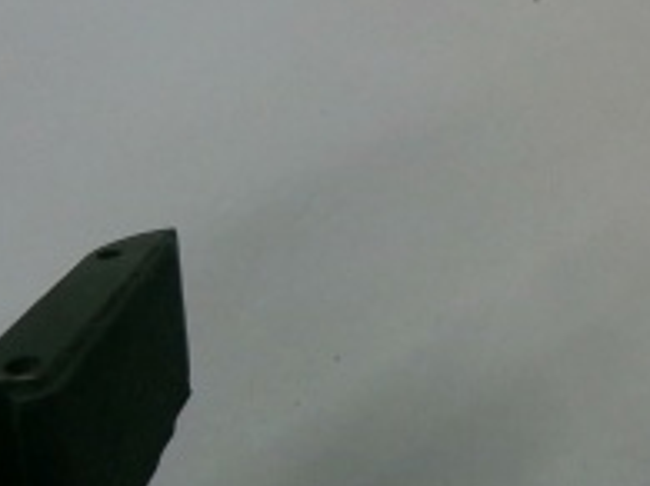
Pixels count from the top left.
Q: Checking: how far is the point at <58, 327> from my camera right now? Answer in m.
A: 0.075
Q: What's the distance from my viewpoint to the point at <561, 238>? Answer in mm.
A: 157
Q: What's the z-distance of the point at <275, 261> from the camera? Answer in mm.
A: 161
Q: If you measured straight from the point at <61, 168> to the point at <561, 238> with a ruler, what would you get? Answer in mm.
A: 120
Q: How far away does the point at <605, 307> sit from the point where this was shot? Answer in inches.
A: 5.8
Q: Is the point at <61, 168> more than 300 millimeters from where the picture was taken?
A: No
